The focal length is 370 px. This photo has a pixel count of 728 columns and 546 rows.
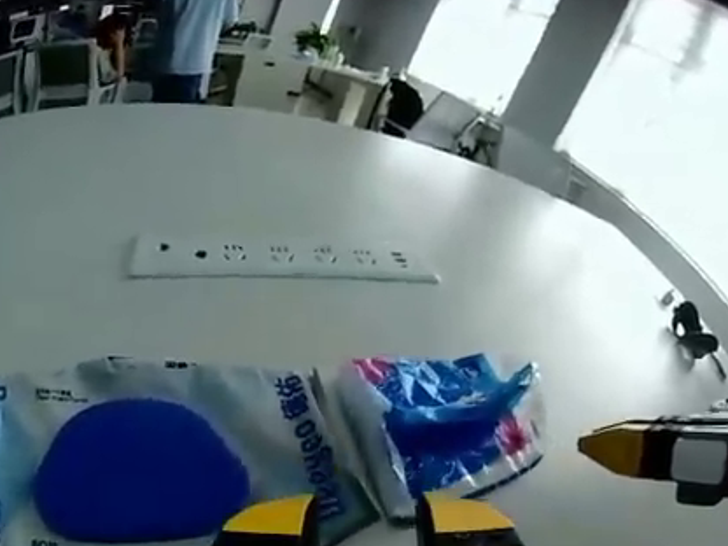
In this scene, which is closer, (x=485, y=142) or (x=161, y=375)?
(x=161, y=375)

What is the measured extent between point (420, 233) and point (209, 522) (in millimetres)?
402

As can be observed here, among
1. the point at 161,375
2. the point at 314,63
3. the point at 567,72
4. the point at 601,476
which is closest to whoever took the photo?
the point at 161,375

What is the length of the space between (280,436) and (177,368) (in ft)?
0.230

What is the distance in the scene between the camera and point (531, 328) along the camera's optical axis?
0.382 m

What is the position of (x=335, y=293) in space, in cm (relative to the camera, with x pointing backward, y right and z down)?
(-30.8, -2.4, 1.7)

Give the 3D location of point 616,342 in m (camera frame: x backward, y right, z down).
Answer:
(-0.459, 0.383, 0.086)

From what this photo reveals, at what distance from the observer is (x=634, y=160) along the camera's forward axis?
1.859 metres

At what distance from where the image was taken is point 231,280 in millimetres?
277

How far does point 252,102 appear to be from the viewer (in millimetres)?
2629

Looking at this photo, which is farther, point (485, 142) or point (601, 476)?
point (485, 142)

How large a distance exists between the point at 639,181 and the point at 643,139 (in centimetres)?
29.8

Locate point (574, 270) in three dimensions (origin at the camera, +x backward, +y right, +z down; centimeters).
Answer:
(-62.7, 40.0, -2.1)

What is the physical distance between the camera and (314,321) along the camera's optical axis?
0.894ft

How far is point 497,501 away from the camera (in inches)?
7.59

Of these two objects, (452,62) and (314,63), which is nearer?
(314,63)

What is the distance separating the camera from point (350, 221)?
16.80 inches

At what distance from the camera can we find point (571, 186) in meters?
2.142

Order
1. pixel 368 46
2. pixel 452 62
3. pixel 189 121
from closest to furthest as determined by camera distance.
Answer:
pixel 189 121
pixel 452 62
pixel 368 46

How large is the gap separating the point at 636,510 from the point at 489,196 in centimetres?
66.4

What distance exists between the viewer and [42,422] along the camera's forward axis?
4.90 inches

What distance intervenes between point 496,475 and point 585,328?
1.096 feet

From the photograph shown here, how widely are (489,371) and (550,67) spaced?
119.93 inches
